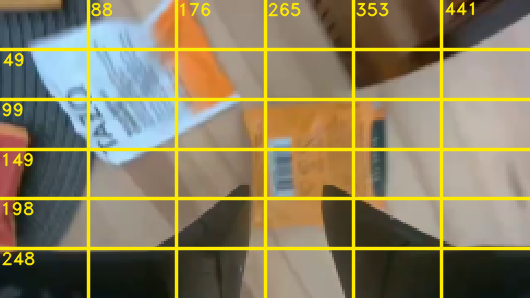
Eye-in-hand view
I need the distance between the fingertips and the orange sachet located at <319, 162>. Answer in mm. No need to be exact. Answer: About 43 millimetres
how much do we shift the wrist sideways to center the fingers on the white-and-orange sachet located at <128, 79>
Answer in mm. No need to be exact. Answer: Left 76 millimetres
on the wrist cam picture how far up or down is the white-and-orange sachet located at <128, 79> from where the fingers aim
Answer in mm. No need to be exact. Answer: Up 42 millimetres
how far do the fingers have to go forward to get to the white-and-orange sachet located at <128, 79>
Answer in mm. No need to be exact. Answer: About 39 millimetres
